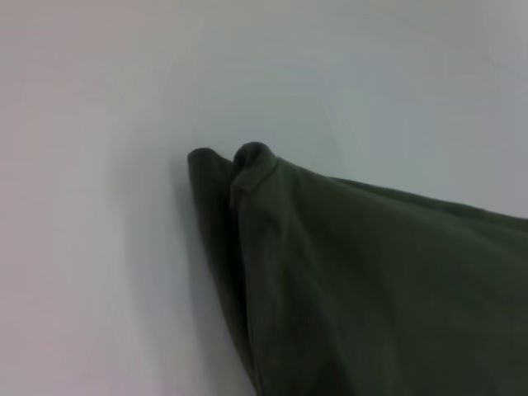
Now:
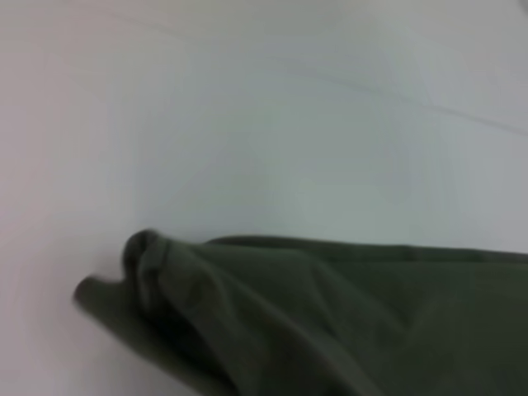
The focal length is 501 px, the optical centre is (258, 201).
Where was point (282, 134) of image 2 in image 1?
[413, 87]
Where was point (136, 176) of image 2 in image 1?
[278, 106]
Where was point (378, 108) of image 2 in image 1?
[503, 78]
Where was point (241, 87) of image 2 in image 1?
[373, 35]
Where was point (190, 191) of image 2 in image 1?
[327, 130]
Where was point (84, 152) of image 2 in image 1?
[231, 73]
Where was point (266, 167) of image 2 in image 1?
[398, 118]
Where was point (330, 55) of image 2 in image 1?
[456, 18]
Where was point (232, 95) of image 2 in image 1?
[365, 41]
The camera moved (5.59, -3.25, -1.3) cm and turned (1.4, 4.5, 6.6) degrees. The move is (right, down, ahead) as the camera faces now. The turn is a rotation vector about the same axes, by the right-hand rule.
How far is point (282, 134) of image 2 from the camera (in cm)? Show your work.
Same point in image 1: (413, 87)
Lens distortion: small
Without the rotation = (413, 87) rotated by (-1.4, -4.5, -6.6) degrees = (357, 88)
Disparity in x = 357 - 282 = 75 px
Pixels from centre = 357 - 258 = 99 px
Depth = (focal length · move right - pixels from centre · move ahead) / disparity = (501 · 5.59 - 99 · (-1.3)) / 75 = (2800.59 - (-128.7)) / 75 = 2929.29 / 75 = 39.1 cm
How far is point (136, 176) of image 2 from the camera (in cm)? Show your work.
Same point in image 1: (278, 106)
Lens distortion: small
Without the rotation = (278, 106) rotated by (-1.4, -4.5, -6.6) degrees = (228, 119)
Disparity in x = 228 - 136 = 92 px
Pixels from centre = 228 - 258 = -30 px
Depth = (focal length · move right - pixels from centre · move ahead) / disparity = (501 · 5.59 - (-30) · (-1.3)) / 92 = (2800.59 - 39) / 92 = 2761.59 / 92 = 30.0 cm
